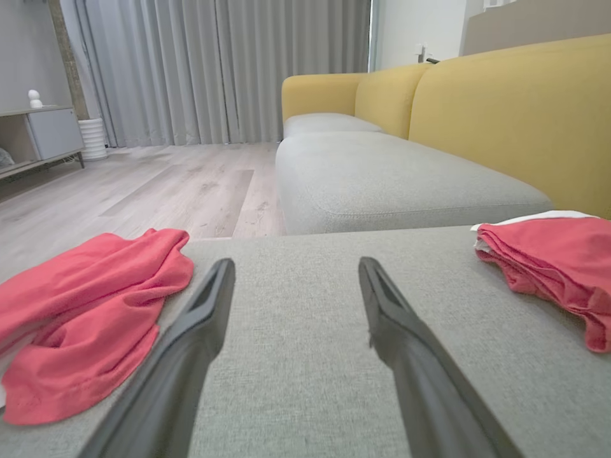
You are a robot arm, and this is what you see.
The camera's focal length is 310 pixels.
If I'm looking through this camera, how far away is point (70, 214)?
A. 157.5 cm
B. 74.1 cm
A
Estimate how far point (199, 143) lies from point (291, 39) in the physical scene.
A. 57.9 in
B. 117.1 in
A
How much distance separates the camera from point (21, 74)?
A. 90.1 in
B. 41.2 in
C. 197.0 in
A
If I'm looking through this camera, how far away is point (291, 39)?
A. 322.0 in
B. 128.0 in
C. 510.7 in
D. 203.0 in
B
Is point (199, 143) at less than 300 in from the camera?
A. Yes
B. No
A
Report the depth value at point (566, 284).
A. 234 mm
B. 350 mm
A
